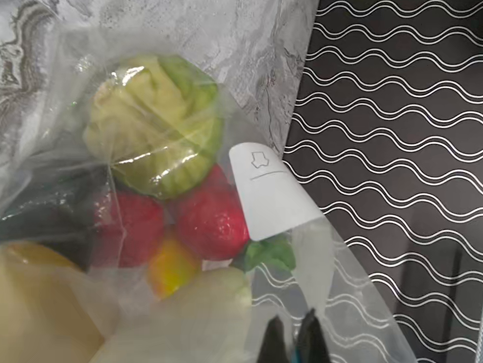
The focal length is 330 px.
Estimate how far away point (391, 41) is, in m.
0.554
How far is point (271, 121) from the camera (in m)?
0.488
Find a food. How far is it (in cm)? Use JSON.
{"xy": [154, 125], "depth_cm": 21.7}
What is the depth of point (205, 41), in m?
0.339
